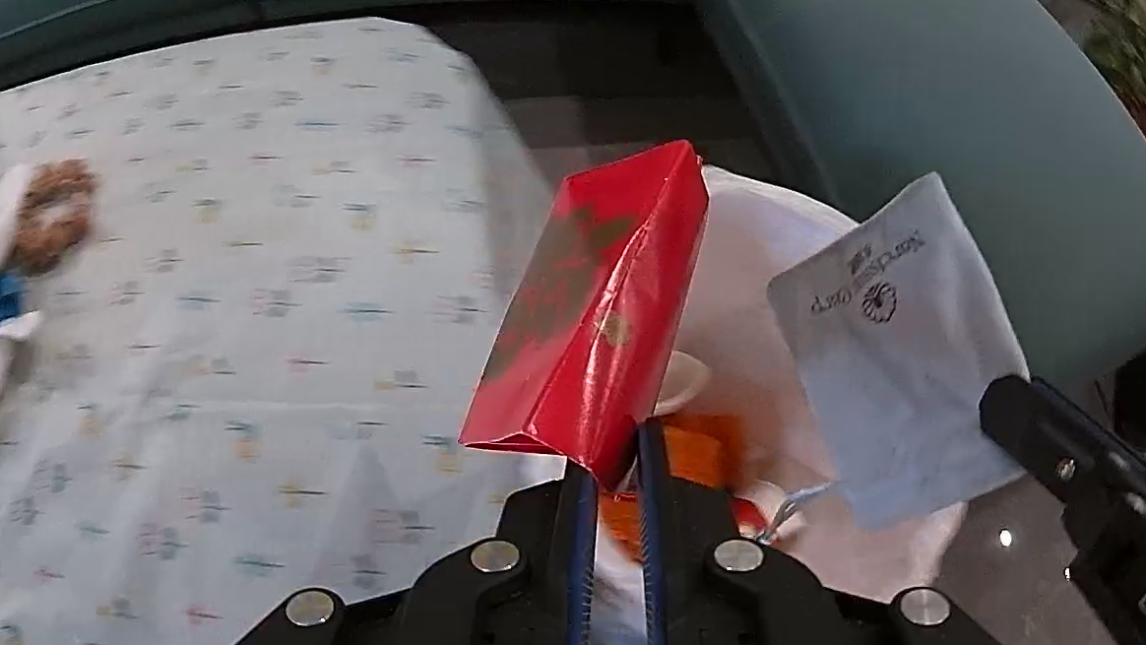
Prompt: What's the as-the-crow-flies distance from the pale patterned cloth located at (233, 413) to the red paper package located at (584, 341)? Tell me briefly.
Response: 221 mm

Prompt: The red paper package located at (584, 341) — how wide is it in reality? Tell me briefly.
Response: Close to 37 mm.

